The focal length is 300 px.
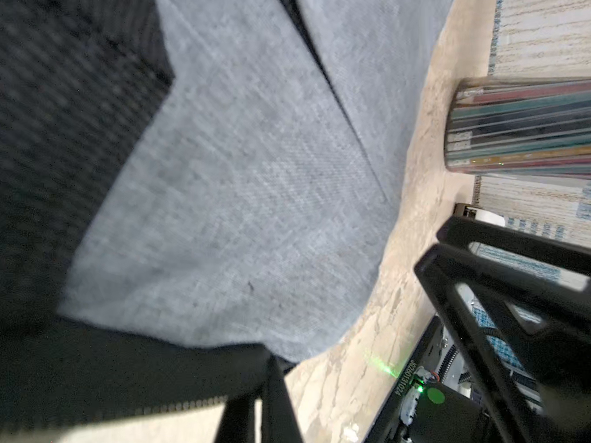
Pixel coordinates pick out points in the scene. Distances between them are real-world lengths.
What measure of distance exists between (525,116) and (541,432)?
0.739 ft

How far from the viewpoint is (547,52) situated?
0.399 meters

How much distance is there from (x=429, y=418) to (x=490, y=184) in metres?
0.350

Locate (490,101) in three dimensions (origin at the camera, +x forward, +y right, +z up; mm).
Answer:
(268, 165, 97)

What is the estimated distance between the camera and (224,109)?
0.206 ft

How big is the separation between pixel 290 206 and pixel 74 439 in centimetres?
8.7

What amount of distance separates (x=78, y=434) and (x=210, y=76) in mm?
99

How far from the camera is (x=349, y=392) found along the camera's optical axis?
0.771 ft

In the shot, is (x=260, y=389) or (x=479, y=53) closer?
(x=260, y=389)

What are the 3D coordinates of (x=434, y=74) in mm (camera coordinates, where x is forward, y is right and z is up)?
(240, 107, 109)

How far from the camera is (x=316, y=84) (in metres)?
0.083

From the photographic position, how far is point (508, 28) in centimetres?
41.2

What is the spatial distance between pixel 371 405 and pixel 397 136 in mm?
238

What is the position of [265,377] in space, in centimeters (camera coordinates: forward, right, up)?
(8.3, -0.9, -4.0)

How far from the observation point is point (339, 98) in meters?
0.094

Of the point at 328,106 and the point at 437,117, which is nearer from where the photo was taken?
the point at 328,106

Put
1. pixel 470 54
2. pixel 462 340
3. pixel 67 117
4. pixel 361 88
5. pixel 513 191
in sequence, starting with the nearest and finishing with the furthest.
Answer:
pixel 67 117 → pixel 361 88 → pixel 462 340 → pixel 470 54 → pixel 513 191

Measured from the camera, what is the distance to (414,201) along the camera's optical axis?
266 millimetres

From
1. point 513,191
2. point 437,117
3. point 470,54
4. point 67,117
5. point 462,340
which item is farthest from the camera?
point 513,191

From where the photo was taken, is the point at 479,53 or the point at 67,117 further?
the point at 479,53

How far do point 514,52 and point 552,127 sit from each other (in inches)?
9.57

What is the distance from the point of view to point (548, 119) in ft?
0.812

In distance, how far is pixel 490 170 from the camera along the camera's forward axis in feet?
0.952
